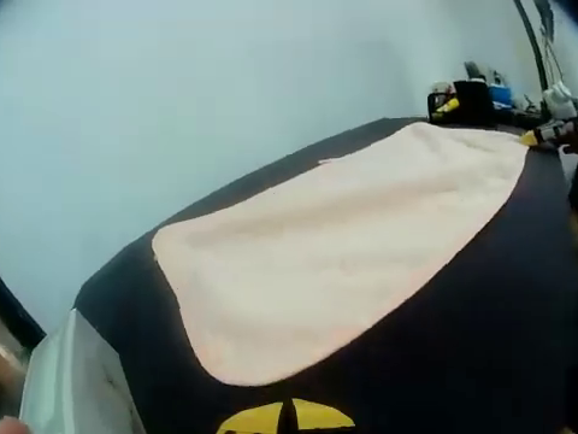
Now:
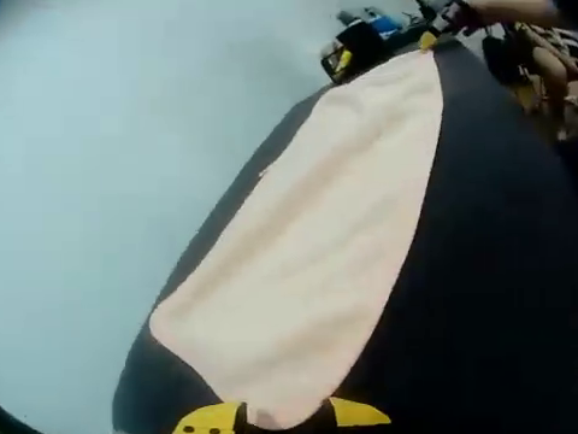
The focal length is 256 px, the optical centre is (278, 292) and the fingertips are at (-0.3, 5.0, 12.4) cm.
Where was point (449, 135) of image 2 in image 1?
[498, 225]
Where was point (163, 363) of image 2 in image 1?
[150, 275]
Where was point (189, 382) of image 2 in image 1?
[168, 311]
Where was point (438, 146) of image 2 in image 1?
[482, 230]
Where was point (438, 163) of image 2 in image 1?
[474, 244]
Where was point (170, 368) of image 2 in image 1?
[155, 282]
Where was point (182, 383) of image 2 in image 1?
[160, 308]
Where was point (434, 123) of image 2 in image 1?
[492, 208]
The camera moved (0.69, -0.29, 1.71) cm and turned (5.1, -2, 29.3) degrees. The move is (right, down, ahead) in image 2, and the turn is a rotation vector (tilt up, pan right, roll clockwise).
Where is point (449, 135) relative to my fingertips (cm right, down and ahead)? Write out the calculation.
Match in image 1: (498, 225)
Lens distortion: too large to triangulate
Depth by eye ≈ 13.4 cm
Right of the camera ≈ 13.1 cm
Down from the camera ≈ -11.9 cm
Offset = (right, down, depth) - fingertips = (13.1, -11.9, 13.4) - (-0.3, 5.0, 12.4) = (13.4, -16.9, 1.0) cm
If I closed now, would that point be between the fingertips? no
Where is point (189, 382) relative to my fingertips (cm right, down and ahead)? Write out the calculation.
Match in image 1: (168, 311)
Lens distortion: too large to triangulate
Depth by eye ≈ 22.6 cm
Right of the camera ≈ -8.6 cm
Down from the camera ≈ 8.8 cm
Offset = (right, down, depth) - fingertips = (-8.6, 8.8, 22.6) - (-0.3, 5.0, 12.4) = (-8.3, 3.8, 10.2) cm
If I closed now, would that point be between the fingertips? no
